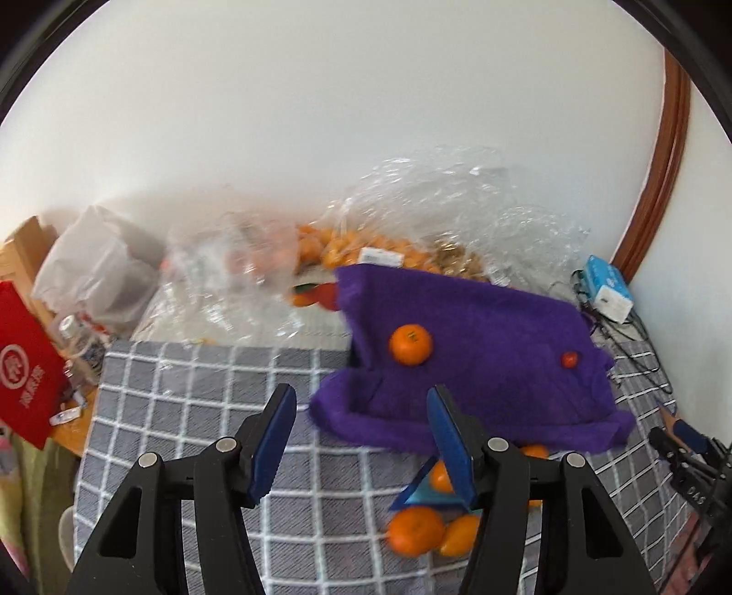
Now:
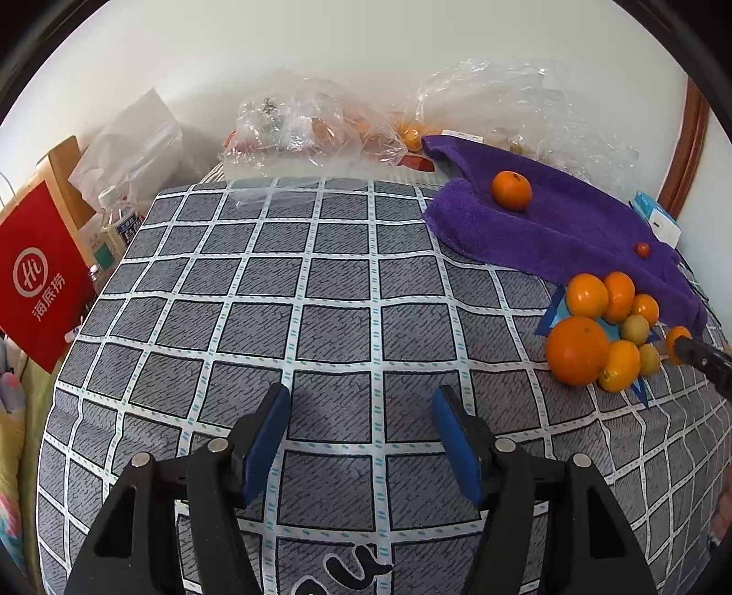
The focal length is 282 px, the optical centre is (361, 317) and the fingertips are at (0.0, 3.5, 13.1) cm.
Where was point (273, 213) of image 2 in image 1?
[196, 392]
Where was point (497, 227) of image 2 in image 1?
[373, 421]
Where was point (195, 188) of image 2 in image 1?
[136, 350]
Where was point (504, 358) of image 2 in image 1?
[355, 531]
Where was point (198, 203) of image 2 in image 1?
[140, 371]
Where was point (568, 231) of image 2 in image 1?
[479, 367]
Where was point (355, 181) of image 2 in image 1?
[261, 352]
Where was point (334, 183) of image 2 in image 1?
[243, 356]
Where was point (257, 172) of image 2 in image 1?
[182, 337]
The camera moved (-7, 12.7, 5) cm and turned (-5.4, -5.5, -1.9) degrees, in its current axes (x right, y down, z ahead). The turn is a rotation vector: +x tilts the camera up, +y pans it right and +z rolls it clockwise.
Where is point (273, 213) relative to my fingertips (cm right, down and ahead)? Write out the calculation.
Same point in image 1: (196, 392)
Lens distortion: too large to triangulate
Depth by eye ~ 20.3 cm
Right of the camera ~ -6.9 cm
Down from the camera ~ -8.2 cm
Offset = (right, down, depth) - fingertips = (-6.9, -8.2, 20.3) - (0.0, 3.5, 13.1) = (-6.9, -11.7, 7.2) cm
Between the fingers? no
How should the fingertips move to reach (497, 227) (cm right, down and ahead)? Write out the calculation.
Same point in image 1: (373, 421)
Lens distortion: too large to triangulate
Depth by eye ~ 16.5 cm
Right of the camera ~ 9.0 cm
Down from the camera ~ -6.0 cm
Offset = (right, down, depth) - fingertips = (9.0, -6.0, 16.5) - (0.0, 3.5, 13.1) = (9.0, -9.5, 3.4) cm
Between the fingers? no
